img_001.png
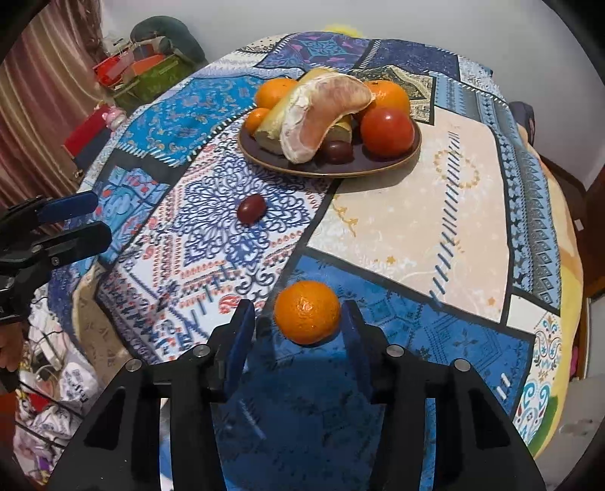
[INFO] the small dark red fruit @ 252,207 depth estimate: 17.9 centimetres
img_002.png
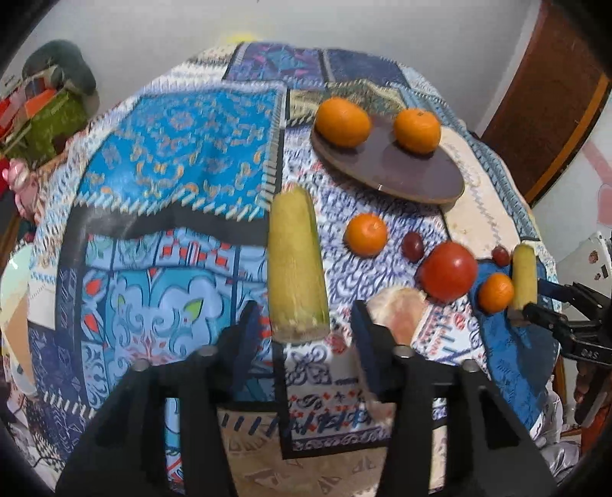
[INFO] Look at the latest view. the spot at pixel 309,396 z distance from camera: 12.0 centimetres
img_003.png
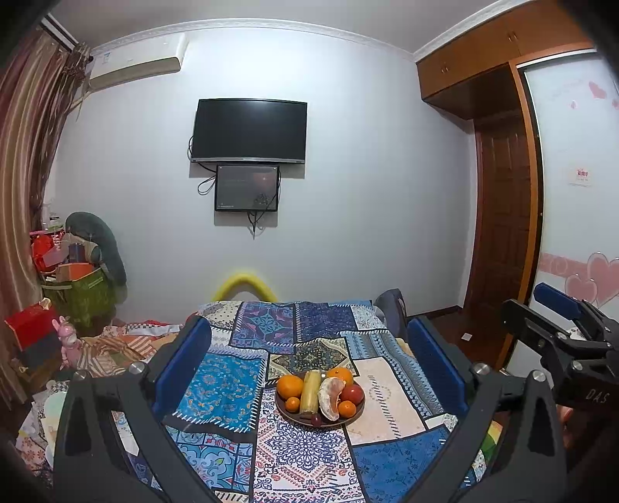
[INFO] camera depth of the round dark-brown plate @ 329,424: 35.9 centimetres
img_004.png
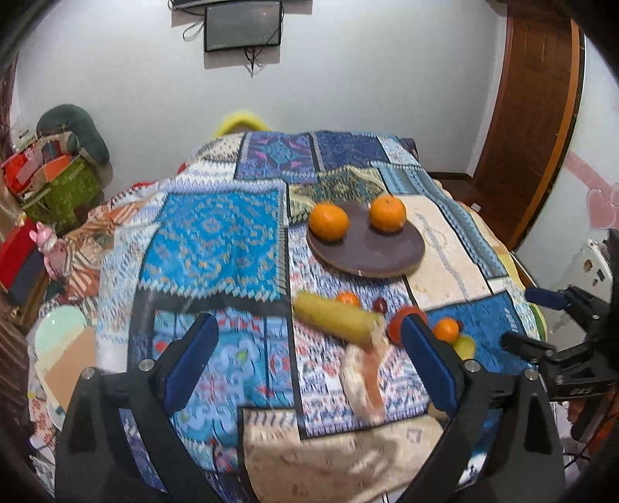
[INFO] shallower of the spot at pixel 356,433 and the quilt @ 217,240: The spot at pixel 356,433
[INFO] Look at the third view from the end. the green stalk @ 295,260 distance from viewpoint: 14.0 centimetres
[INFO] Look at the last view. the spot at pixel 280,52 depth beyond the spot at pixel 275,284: 63.9 centimetres
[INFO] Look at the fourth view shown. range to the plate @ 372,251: 36.5 centimetres
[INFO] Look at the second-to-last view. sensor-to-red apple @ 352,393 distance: 42.1 centimetres
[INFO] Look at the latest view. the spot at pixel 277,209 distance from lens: 43.9 centimetres
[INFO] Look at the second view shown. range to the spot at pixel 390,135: 28.6 centimetres
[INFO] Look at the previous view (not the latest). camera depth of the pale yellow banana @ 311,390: 41.8 centimetres
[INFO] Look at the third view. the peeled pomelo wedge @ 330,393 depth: 41.0 centimetres
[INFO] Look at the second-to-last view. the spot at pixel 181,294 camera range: 142.9 centimetres
